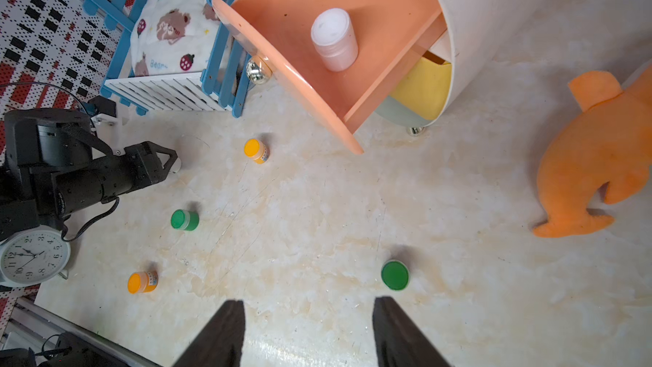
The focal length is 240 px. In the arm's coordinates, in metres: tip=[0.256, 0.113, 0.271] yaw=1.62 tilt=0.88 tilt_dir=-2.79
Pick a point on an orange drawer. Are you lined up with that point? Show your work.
Orange drawer: pixel (370, 1)
Going straight down, the gripper lands at: (374, 289)
Gap right in the image ≈ 0.037 m
Gap up in the image ≈ 0.236 m
Image right, in the arm's axes = (cos(yaw), sin(yaw)) = (cos(1.62), sin(1.62)) = (-0.049, 0.999)
Image up, in the arm's axes = (-sin(yaw), cos(yaw)) = (-0.999, -0.049)
Move = gap right · image right + gap up · image up = 0.037 · (-0.049, 0.999) + 0.236 · (-0.999, -0.049) = (-0.238, 0.025) m
Target = tip + move = (0.256, 0.113) + (-0.238, 0.025) = (0.018, 0.138) m
Length of the move = √((-0.238)² + 0.025²) = 0.239 m
Lined up (within 0.02 m)? 0.239 ≥ 0.02, so no
